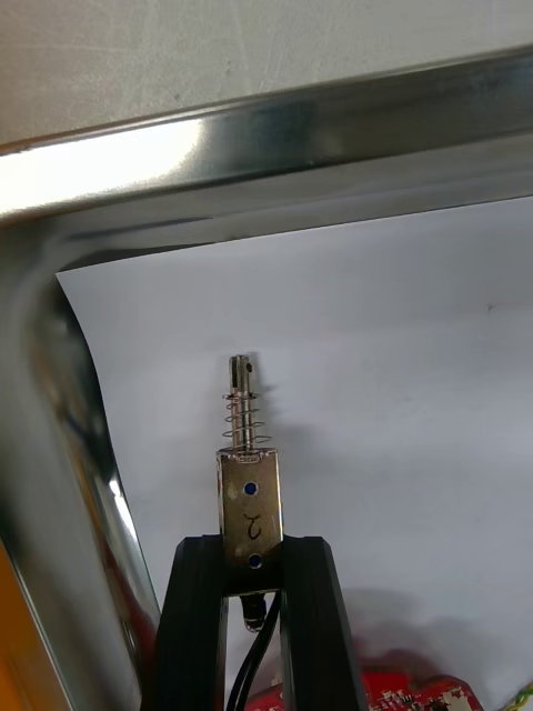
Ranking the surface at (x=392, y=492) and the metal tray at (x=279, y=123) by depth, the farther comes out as the surface at (x=392, y=492).
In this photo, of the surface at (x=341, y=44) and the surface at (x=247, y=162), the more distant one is the surface at (x=341, y=44).
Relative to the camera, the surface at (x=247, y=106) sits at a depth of 6.7cm.
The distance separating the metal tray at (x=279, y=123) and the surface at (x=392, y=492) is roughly 9.8cm.
